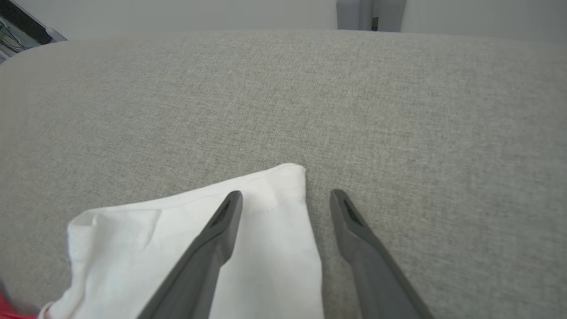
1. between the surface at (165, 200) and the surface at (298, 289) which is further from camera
the surface at (165, 200)
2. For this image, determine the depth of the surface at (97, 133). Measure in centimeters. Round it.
19 cm
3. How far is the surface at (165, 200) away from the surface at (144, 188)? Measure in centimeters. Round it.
3 cm
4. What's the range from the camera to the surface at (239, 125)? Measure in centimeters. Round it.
16 cm
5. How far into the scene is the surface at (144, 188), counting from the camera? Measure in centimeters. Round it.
15 cm
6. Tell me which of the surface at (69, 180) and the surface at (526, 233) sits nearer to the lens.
the surface at (526, 233)
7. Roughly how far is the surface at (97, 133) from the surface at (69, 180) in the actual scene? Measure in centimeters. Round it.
5 cm
